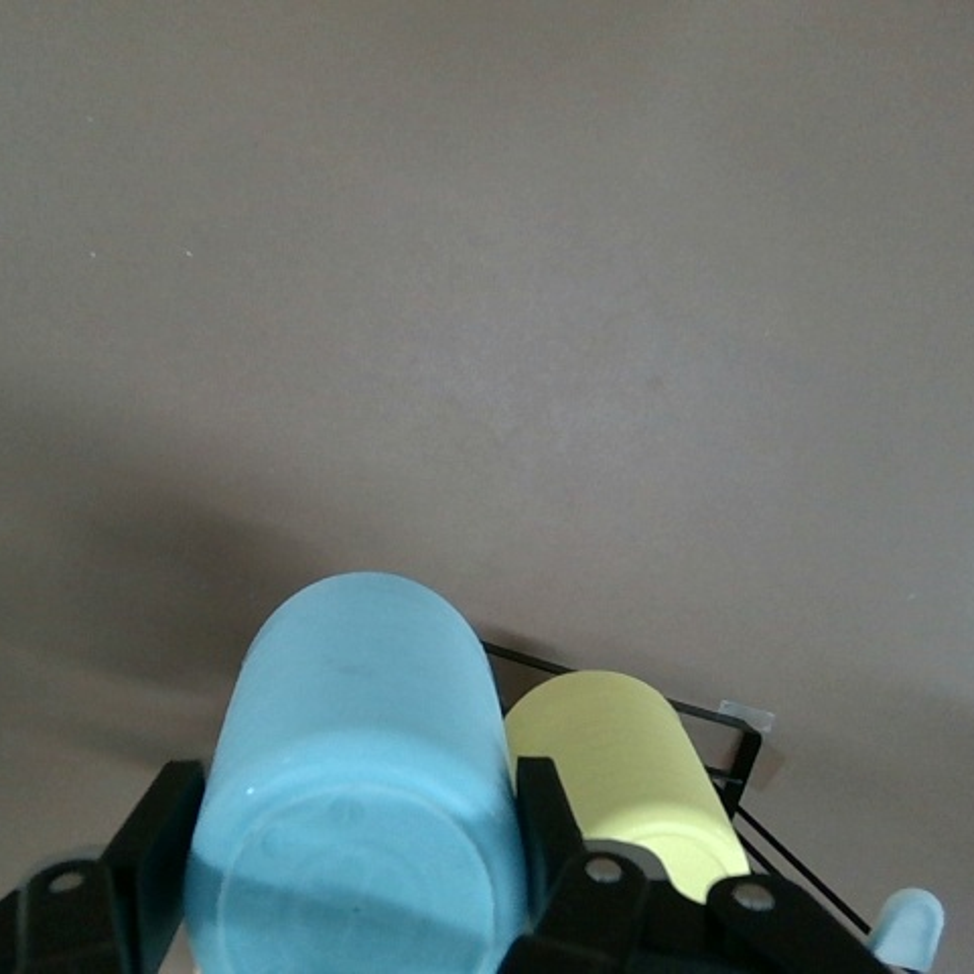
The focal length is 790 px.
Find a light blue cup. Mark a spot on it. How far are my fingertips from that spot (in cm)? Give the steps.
Where the fingertips would meet: at (360, 793), depth ≈ 16.4 cm
Light blue cup: at (356, 843), depth ≈ 12.3 cm
Forward = object depth - fingertip depth = 12.3 - 16.4 = -4.1 cm
Right of the fingertips ≈ 0.2 cm
Down from the fingertips ≈ -0.8 cm
Straight-line distance = √(forward² + right² + down²) = √((-4.1)² + 0.2² + (-0.8)²) = 4.2 cm
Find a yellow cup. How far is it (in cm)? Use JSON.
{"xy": [636, 782], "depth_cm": 23.4}
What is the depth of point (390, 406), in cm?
35.8
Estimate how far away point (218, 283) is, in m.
0.343
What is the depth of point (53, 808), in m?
0.363
